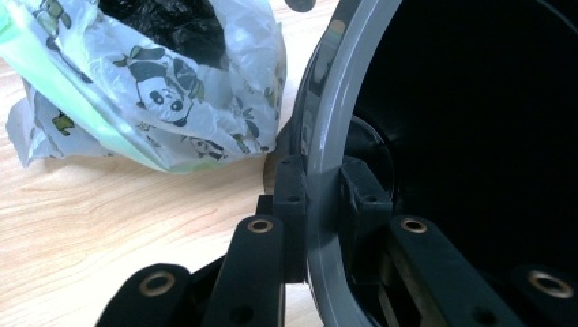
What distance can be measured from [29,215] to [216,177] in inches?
8.15

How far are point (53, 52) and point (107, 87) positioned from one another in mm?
71

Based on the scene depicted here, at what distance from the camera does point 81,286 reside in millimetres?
336

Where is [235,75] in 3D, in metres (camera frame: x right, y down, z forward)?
(-0.048, -0.079, 0.262)

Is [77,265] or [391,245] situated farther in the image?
[77,265]

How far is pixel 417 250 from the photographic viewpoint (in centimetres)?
6.4

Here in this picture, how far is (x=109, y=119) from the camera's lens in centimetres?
24.2

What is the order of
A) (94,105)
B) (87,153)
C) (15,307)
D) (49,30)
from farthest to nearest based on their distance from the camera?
(15,307)
(87,153)
(94,105)
(49,30)

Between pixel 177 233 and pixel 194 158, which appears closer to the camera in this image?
pixel 194 158

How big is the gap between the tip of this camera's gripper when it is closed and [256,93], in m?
0.170

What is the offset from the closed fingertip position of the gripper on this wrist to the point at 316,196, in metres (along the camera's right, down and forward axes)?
(-0.001, 0.003, -0.020)

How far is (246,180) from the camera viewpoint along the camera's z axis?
0.390 m

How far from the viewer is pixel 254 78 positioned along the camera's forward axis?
25.3 centimetres

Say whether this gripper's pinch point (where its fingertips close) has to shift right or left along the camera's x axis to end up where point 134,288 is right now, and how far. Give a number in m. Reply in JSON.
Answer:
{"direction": "left", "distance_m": 0.039}

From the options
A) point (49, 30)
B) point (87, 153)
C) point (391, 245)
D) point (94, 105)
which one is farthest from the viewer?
point (87, 153)

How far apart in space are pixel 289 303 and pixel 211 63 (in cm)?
31.5

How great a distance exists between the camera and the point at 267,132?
0.933 ft

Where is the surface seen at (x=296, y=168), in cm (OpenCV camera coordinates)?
(0.2, 0.1, 9.6)

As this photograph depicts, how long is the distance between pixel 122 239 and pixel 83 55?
244 mm

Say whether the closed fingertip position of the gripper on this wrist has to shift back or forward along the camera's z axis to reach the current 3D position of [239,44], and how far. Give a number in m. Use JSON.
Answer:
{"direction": "forward", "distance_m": 0.126}

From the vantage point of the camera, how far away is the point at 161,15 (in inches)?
12.50

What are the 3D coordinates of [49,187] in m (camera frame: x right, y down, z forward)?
(-0.273, 0.026, 0.334)

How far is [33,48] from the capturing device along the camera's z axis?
21.1 cm

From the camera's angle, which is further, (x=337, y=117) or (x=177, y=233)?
(x=177, y=233)

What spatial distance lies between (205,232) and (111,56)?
240mm

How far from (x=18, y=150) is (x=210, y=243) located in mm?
222

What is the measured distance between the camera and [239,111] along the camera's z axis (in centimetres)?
27.5
